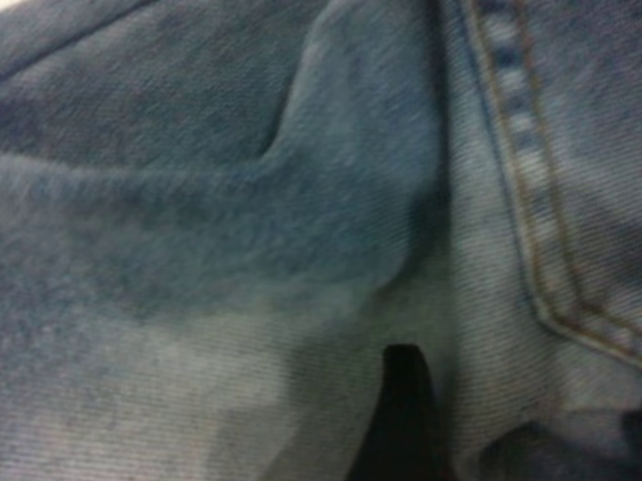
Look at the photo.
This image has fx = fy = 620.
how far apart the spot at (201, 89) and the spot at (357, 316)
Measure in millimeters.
Approx. 60 mm
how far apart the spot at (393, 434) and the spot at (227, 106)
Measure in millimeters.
Approx. 80 mm
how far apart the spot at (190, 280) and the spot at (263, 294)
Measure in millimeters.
Approx. 15 mm
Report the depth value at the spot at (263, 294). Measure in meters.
Approx. 0.13 m
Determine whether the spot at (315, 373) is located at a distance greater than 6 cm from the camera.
Yes
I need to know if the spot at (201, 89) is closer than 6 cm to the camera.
No
